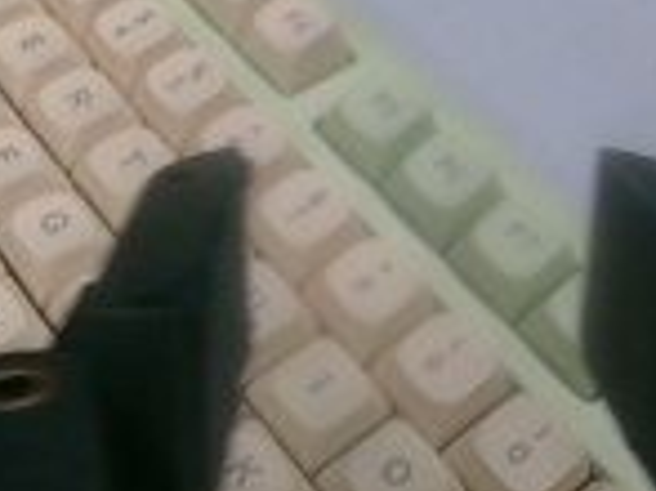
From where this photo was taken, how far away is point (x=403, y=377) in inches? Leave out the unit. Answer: 6.3
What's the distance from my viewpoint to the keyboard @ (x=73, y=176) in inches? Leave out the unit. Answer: 7.3
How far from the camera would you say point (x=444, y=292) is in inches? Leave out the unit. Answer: 6.8
